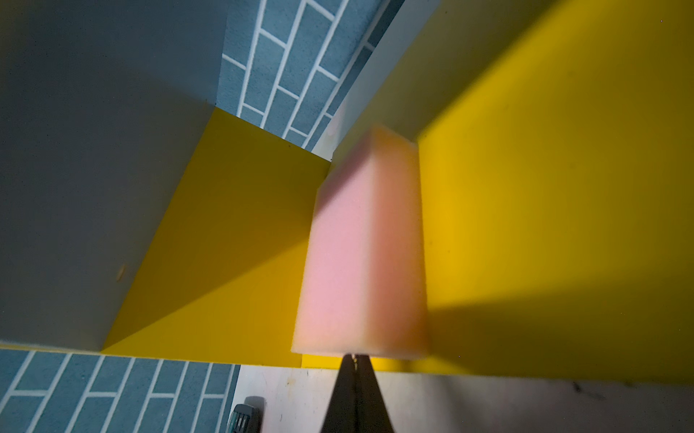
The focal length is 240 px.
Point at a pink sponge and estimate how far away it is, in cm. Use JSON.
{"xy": [362, 301], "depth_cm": 8.7}
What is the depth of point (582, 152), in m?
0.066
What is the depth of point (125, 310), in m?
0.147
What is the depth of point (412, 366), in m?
0.101
